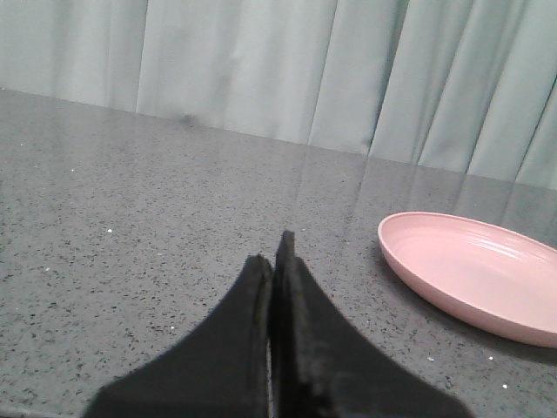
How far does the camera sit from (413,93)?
75.6 cm

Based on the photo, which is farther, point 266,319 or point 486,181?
point 486,181

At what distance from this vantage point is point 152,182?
472mm

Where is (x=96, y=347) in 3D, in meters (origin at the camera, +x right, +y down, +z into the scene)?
(-0.097, 0.083, 0.227)

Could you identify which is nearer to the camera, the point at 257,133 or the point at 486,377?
the point at 486,377

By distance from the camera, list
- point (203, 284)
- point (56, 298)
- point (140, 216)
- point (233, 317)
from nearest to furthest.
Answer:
point (233, 317) < point (56, 298) < point (203, 284) < point (140, 216)

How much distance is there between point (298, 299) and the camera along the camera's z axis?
93 mm

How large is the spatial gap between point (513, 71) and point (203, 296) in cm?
70.2

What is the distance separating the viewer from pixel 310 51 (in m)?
0.733

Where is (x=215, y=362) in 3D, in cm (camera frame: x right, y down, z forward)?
(-1.0, 2.7, 6.6)

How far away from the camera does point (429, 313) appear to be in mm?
317

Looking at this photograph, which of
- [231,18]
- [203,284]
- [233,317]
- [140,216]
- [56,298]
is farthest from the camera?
[231,18]

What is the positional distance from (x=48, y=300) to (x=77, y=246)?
0.067 m

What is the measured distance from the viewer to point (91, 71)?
754 millimetres

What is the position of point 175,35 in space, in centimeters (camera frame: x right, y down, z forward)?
(-17.7, -26.3, 73.1)

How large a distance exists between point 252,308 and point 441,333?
0.250 metres

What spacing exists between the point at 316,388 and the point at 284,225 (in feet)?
1.193

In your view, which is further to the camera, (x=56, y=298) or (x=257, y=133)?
(x=257, y=133)

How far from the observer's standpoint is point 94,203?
39.4 cm

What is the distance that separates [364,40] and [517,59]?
10.46 inches

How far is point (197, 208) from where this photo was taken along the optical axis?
0.425 meters

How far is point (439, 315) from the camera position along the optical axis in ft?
1.043

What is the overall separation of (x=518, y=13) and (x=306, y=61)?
358 mm
